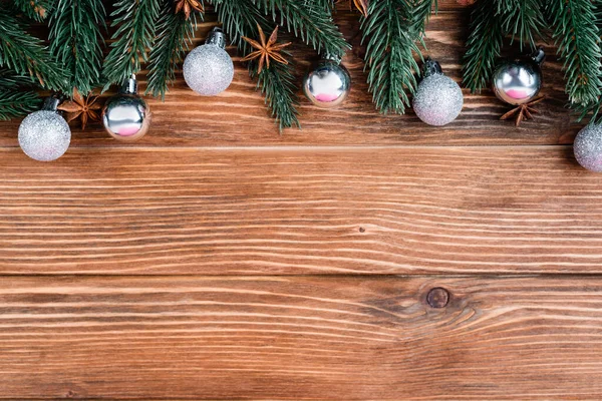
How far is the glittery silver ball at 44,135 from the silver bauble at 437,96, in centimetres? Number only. 23
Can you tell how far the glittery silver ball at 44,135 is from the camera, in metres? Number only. 0.45
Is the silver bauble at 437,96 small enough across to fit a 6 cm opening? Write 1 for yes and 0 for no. 1
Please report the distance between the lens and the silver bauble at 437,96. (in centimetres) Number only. 45
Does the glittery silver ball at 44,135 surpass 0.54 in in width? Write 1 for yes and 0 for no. 1
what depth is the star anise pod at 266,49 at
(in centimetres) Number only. 45
